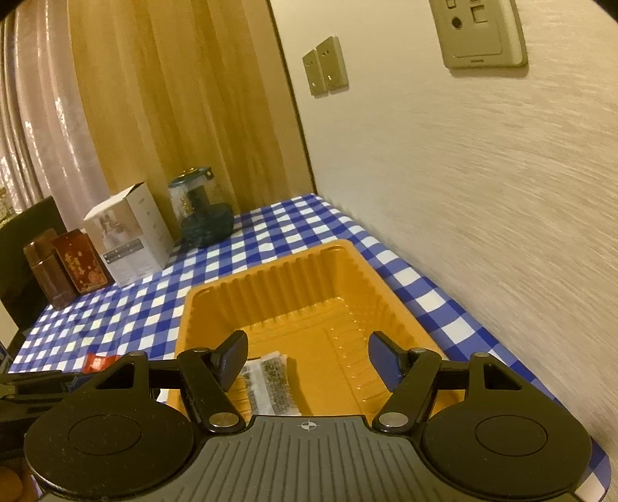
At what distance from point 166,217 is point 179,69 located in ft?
1.216

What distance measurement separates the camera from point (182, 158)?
0.614 m

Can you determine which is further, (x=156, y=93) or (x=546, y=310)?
(x=156, y=93)

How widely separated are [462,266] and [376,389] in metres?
0.157

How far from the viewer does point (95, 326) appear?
45.3cm

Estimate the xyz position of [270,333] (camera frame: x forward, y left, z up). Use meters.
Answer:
(0.342, 0.044, -0.080)

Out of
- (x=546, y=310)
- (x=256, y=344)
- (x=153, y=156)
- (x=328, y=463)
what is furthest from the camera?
(x=153, y=156)

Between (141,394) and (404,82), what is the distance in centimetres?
33.0

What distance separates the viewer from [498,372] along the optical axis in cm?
7.2

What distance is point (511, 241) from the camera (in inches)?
7.81

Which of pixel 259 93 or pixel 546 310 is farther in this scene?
pixel 259 93

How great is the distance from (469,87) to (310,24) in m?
0.363

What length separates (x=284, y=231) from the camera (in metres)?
0.579

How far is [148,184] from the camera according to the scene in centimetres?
61.3

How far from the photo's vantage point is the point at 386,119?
1.036 ft

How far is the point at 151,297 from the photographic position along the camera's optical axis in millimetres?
493

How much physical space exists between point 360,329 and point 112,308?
0.498m

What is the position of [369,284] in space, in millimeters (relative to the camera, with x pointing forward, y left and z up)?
(279, -62, -17)

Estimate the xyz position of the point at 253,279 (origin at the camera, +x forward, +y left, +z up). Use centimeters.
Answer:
(34.9, 6.4, -1.5)

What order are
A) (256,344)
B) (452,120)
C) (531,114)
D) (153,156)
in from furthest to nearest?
(153,156) > (256,344) > (452,120) > (531,114)

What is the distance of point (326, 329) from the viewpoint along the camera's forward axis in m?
0.326

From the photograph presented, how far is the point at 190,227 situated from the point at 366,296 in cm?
43.5
